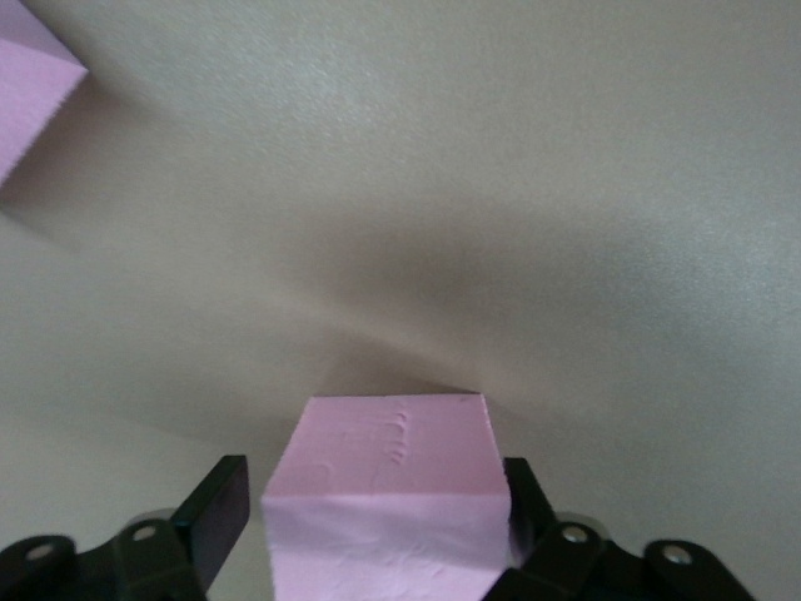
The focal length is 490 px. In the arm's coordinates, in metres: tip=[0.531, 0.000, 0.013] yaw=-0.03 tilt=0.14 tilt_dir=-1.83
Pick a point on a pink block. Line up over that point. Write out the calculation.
Pink block: pixel (388, 488)
Going straight down, the gripper lands at: (374, 489)
Error right in the image ≈ 0.008 m
Error up in the image ≈ 0.024 m
Image right, in the arm's axes = (cos(yaw), sin(yaw)) = (cos(-0.03), sin(-0.03)) = (1.000, -0.030)
Image up, in the arm's axes = (-sin(yaw), cos(yaw)) = (0.030, 1.000)
Move = error right × image right + error up × image up = 0.008 × (1.000, -0.030) + 0.024 × (0.030, 1.000) = (0.009, 0.024) m
Target = tip + move = (0.531, 0.000) + (0.009, 0.024) = (0.540, 0.024) m
Distance to move = √(0.009² + 0.024²) = 0.026 m
Lined up before moving (within 0.02 m)? 0.026 ≥ 0.02, so no
